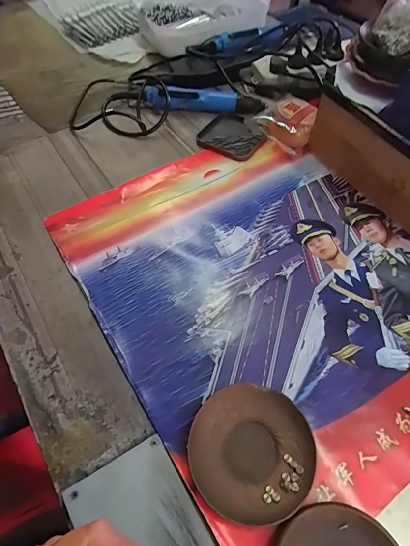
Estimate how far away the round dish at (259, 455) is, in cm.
33.1
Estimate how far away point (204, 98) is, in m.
0.614
